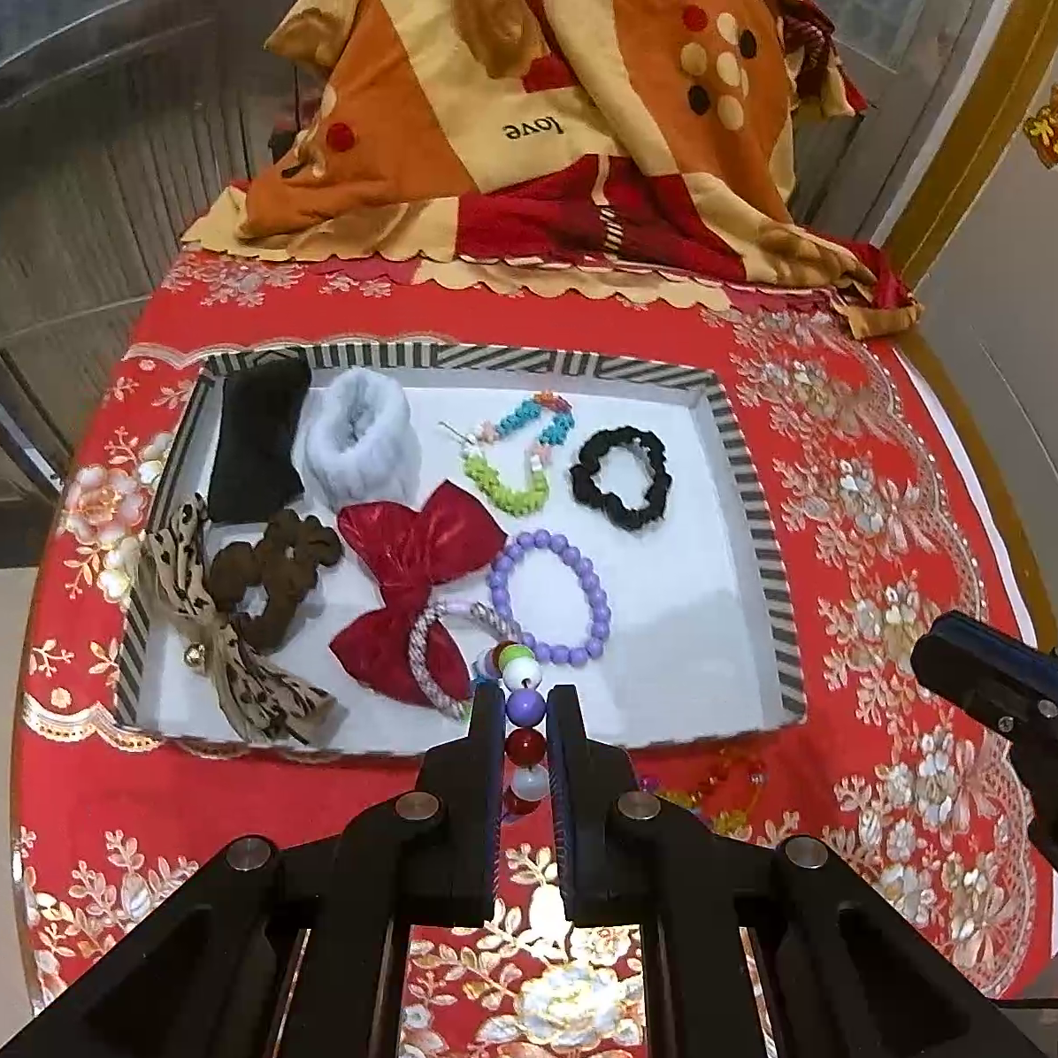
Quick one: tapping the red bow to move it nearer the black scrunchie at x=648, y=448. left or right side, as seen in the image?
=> left
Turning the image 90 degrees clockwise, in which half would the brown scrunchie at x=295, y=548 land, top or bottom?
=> top
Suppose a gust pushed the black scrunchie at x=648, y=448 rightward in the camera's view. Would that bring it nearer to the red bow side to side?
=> no
